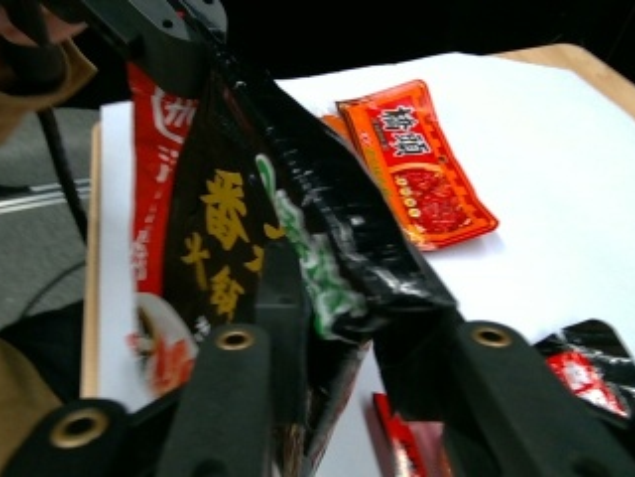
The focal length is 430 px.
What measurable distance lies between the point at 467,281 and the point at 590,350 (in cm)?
8.2

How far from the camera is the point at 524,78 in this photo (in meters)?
0.475

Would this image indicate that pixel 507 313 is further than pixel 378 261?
Yes

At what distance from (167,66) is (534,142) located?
0.376 m

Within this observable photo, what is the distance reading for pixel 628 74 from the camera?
4.437 ft

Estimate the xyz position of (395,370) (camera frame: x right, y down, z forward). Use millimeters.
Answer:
(15, 25, 81)

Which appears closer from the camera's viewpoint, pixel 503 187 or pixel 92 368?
pixel 92 368

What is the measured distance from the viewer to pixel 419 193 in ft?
1.138

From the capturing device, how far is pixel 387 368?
0.270 feet

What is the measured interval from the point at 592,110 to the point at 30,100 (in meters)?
0.485

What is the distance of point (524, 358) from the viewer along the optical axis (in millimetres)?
65

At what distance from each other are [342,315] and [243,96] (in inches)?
2.21

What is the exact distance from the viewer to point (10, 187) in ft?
4.008

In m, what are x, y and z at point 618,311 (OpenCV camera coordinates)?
(0.202, 0.049, 0.297)

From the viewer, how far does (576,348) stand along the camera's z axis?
261mm

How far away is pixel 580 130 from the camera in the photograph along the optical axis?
0.421 metres
